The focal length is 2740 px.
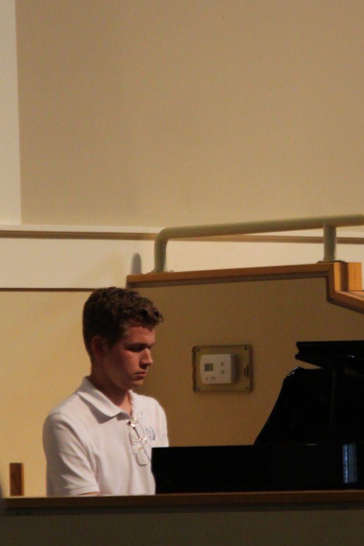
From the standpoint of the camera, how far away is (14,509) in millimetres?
4924

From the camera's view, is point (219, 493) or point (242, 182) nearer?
point (219, 493)

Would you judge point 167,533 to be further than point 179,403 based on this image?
No

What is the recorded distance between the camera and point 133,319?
8075 mm

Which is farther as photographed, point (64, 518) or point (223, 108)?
point (223, 108)

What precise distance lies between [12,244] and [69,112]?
0.77m

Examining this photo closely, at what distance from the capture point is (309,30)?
1224 centimetres

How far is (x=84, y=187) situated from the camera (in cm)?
1114

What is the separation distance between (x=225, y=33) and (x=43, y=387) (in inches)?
79.0

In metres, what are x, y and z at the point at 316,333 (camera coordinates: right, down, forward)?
(0.49, 0.22, 10.05)

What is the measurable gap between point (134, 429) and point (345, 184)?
4.31 metres

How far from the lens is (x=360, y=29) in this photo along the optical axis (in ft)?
40.9

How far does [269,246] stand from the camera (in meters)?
11.7

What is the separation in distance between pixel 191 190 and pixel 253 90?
2.01ft

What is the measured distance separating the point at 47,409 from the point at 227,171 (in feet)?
5.29

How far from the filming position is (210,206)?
11.7 meters

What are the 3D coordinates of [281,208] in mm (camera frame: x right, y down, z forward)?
(438, -283, 12000)

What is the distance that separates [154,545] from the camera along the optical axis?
15.7 ft

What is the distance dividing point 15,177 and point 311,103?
1.90 meters

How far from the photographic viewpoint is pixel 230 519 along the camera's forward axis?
186 inches

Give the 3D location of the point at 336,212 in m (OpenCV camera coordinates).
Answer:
(0.69, -0.27, 12.26)
